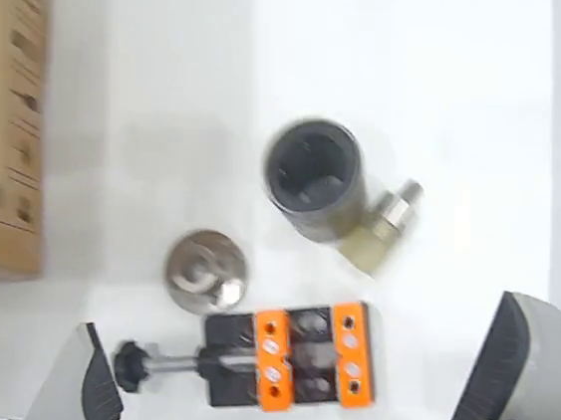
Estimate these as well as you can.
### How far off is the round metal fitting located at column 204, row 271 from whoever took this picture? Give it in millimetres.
around 309 millimetres

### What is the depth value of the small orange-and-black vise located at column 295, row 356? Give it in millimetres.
around 285 millimetres

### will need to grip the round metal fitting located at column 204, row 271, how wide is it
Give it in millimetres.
around 56 millimetres

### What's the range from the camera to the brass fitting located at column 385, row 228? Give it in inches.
around 11.4 inches

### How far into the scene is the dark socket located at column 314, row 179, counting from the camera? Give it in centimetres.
around 28.1 centimetres

